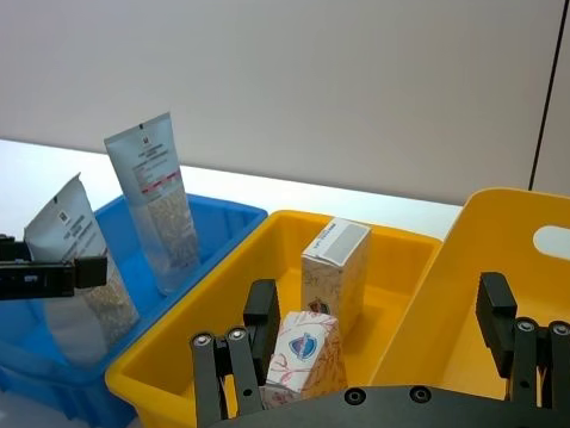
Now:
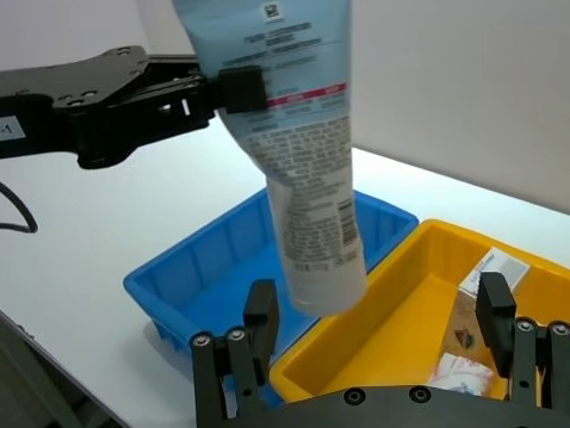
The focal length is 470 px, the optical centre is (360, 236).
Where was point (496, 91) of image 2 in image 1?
[330, 87]
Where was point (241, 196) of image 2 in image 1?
hidden
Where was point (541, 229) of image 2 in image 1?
[394, 212]
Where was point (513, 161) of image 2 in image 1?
[359, 154]
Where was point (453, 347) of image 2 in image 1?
hidden
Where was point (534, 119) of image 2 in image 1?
[369, 110]
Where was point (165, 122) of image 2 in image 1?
moved
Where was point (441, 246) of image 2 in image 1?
[294, 234]
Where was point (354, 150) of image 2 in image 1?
[207, 168]
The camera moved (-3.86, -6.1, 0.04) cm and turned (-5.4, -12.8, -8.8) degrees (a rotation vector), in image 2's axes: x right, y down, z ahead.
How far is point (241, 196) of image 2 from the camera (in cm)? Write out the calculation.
In image 1: hidden, so can't triangulate
Depth by eye ≈ 66.1 cm
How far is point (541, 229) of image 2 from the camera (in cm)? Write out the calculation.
In image 1: (394, 212)
Lens distortion: small
Without the rotation = (394, 212) rotated by (5.4, 12.8, 8.8) degrees = (511, 179)
Parallax in y = 179 - 229 = -50 px
Pixels from centre = 179 - 236 = -57 px
Depth = (focal length × move down - pixels from centre × move ahead) / parallax = (470 × (-6.1) - (-57) × 0.04) / (-50) = (-2867 - (-2.28)) / (-50) = -2864.72 / (-50) = 57.3 cm
